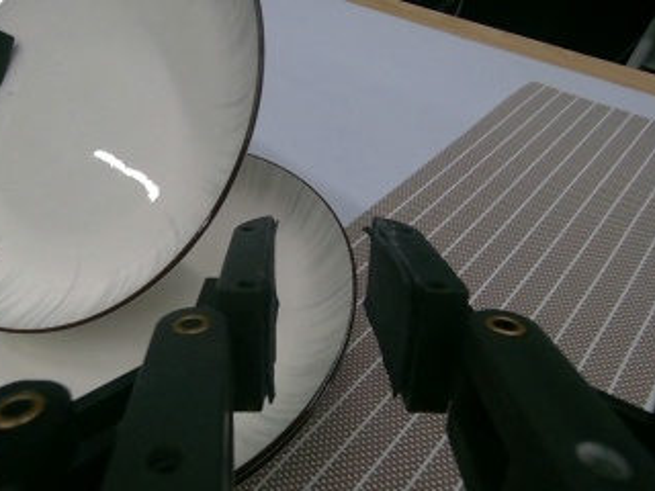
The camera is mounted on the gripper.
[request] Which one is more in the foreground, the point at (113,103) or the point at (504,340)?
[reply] point at (504,340)
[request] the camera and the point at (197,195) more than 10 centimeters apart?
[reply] yes
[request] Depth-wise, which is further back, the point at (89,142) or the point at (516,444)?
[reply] point at (89,142)
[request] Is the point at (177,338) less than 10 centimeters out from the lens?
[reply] yes
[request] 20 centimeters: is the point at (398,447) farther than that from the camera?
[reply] no
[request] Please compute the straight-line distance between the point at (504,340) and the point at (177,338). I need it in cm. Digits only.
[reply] 4.9
